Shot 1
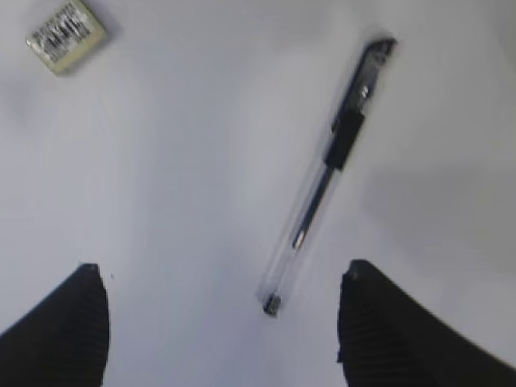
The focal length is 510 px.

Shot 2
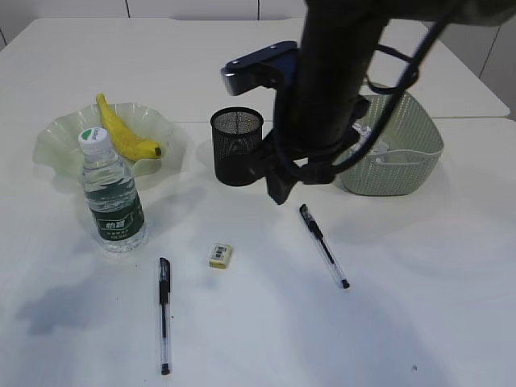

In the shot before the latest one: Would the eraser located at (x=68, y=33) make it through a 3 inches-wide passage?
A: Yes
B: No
A
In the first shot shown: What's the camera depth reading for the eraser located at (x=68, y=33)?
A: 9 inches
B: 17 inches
A
